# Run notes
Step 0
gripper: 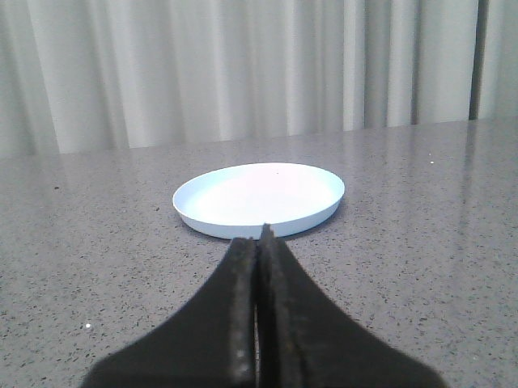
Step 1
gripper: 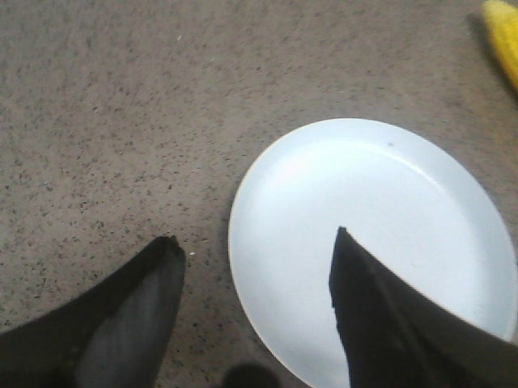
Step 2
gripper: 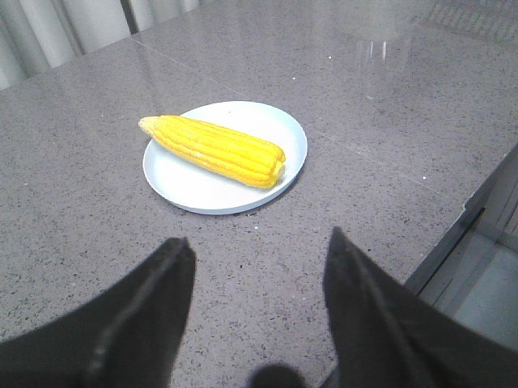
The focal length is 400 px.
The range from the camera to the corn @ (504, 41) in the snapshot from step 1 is 13.8 inches.
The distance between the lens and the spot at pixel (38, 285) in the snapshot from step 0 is 12.6 inches.
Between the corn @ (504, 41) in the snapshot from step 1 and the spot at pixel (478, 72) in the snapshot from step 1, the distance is 1.2 inches.
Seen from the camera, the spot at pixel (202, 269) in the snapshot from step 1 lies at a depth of 9.3 inches.
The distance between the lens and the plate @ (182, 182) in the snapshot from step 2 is 17.0 inches.
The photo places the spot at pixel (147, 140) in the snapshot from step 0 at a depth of 29.7 inches.
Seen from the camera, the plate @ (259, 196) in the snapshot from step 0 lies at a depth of 18.4 inches.
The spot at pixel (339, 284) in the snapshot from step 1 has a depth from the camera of 4.5 inches.
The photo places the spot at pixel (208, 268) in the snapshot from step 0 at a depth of 12.8 inches.
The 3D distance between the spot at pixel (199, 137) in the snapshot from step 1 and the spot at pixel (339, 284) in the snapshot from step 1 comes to 7.3 inches.
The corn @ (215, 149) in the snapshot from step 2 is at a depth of 16.0 inches.
